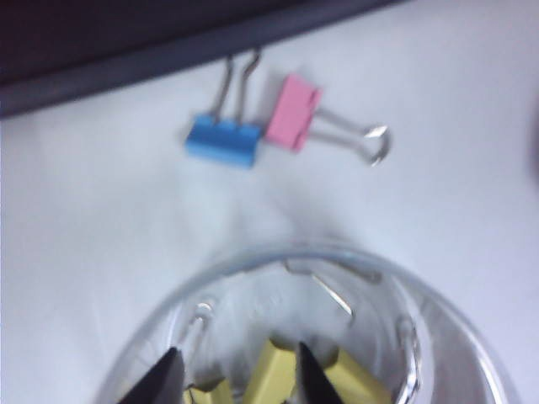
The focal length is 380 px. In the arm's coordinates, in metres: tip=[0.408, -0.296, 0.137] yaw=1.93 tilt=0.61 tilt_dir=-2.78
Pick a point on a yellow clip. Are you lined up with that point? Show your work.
Yellow clip: pixel (274, 379)
Where the gripper would land, going straight down: (251, 317)
Gap right in the image: about 0.009 m
Gap up in the image: about -0.022 m
Image right, in the arm's axes = (cos(yaw), sin(yaw)) = (cos(1.93), sin(1.93)) = (-0.352, 0.936)
Image up, in the arm's axes = (-sin(yaw), cos(yaw)) = (-0.936, -0.352)
Move = gap right * image right + gap up * image up = 0.009 * (-0.352, 0.936) + (-0.022) * (-0.936, -0.352) = (0.017, 0.016) m
New position = tip + move = (0.408, -0.296) + (0.017, 0.016) = (0.425, -0.280) m
Length of the move = sqrt(0.017^2 + 0.016^2) = 0.023 m
Lined up (within 0.02 m)? 0.023 >= 0.02, so no
